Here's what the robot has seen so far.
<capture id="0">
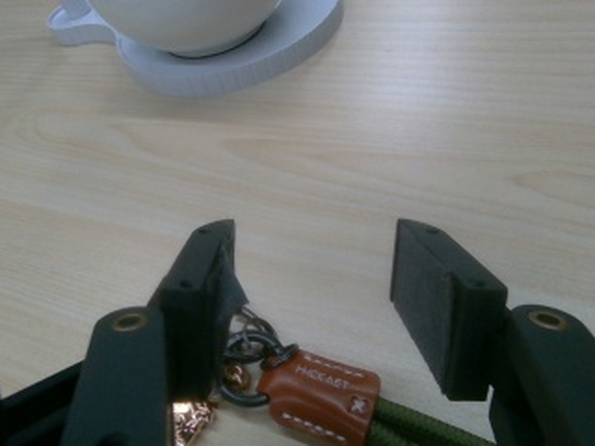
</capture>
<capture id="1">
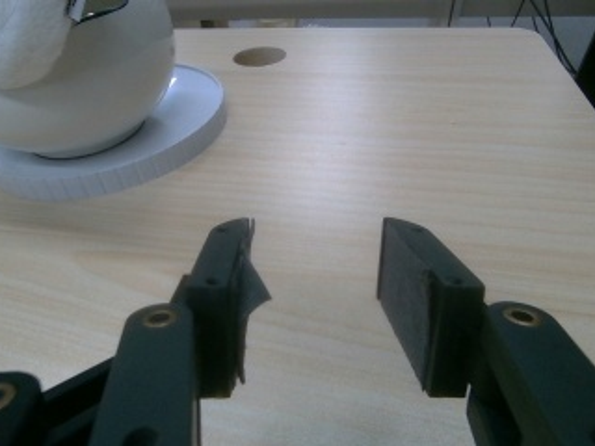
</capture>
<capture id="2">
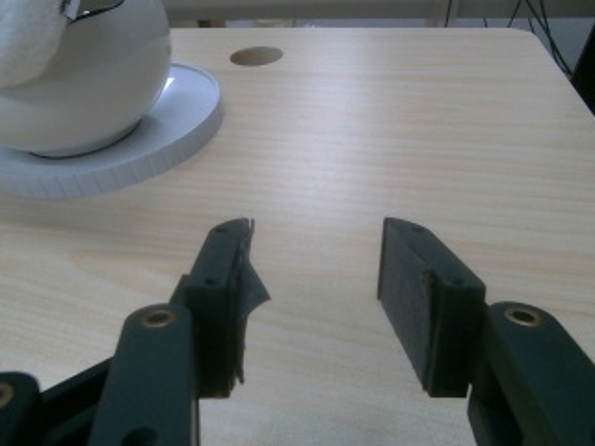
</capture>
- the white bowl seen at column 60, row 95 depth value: 18.5 cm
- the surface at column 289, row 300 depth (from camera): 16.3 cm
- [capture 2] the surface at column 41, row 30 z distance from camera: 15.0 cm
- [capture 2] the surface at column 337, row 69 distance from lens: 33.4 cm
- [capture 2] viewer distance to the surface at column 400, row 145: 24.2 cm
